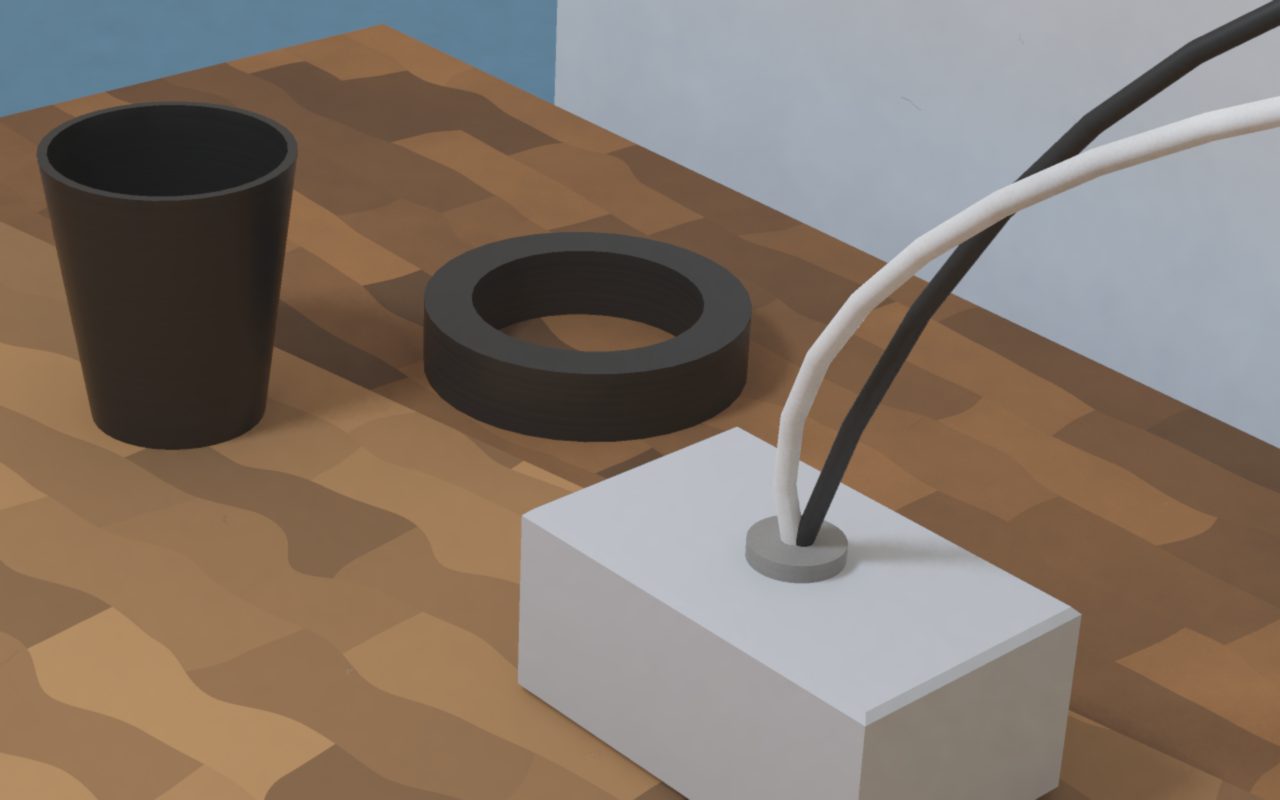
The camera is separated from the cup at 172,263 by 0.803 metres.
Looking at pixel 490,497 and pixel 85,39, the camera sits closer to pixel 490,497.
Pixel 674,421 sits 0.866 metres from the camera.
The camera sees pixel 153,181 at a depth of 0.863 metres.
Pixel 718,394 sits 0.877 metres from the camera.
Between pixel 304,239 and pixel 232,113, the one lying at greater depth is pixel 304,239.
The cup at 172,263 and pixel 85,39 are 2.120 metres apart.
